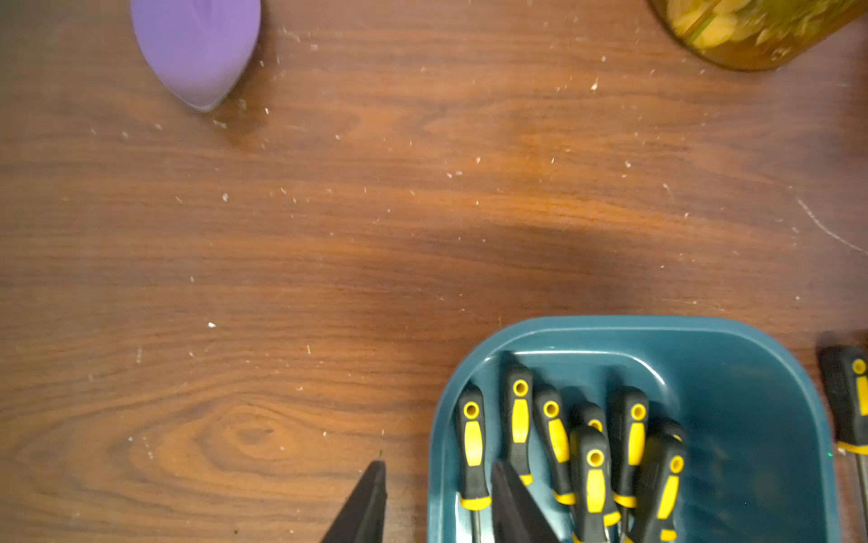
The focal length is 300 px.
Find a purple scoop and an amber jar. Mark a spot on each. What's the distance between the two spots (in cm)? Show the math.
Purple scoop: pixel (197, 36), depth ≈ 17.9 cm
Amber jar: pixel (748, 35), depth ≈ 18.9 cm
Offset in the image plane ≈ 33.2 cm
Depth offset = 18.9 − 17.9 = 1.0 cm
Distance = √(offset in the image plane² + depth offset²) = √(33.2² + 1.0²) = 33.2 cm
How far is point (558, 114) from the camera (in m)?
0.20
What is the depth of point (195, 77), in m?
0.17
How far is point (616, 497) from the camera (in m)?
0.16
